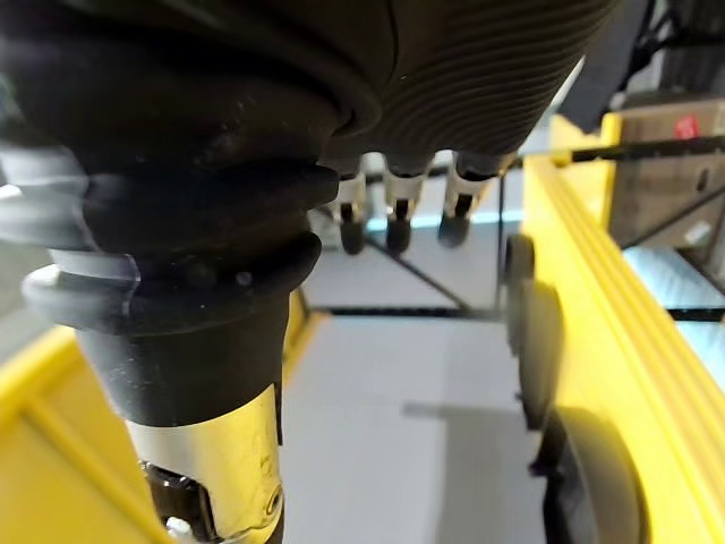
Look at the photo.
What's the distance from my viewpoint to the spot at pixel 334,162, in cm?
12 cm.

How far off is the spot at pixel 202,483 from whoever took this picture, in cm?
7 cm.

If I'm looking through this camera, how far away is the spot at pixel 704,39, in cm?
96 cm.

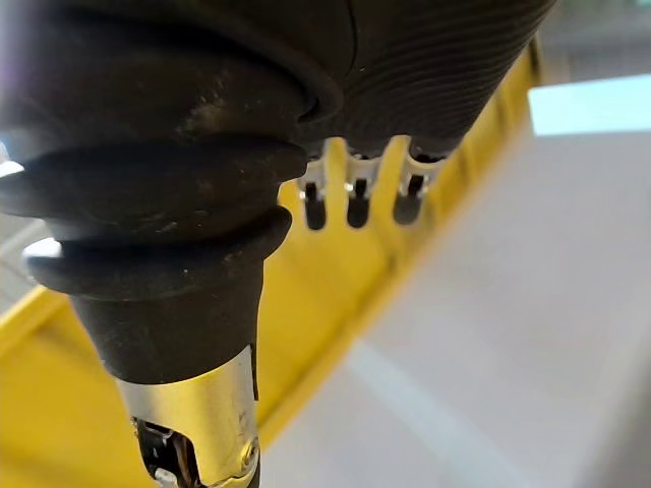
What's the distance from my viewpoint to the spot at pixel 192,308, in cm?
7 cm.

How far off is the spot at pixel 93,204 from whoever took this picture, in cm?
5 cm.

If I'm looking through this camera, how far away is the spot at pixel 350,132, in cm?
9 cm.

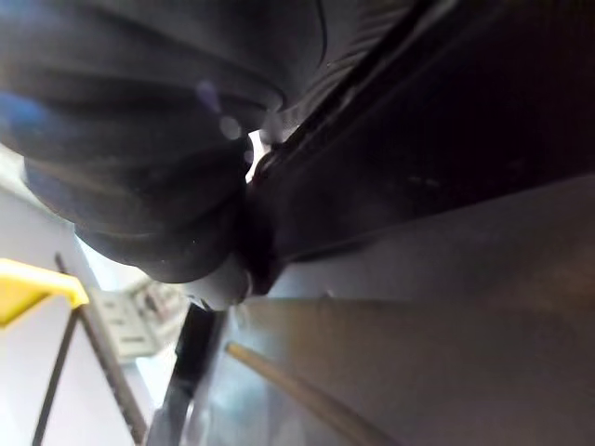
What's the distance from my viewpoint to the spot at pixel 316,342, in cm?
7 cm.

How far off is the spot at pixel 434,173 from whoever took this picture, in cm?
5 cm.

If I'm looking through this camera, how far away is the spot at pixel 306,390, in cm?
7 cm.

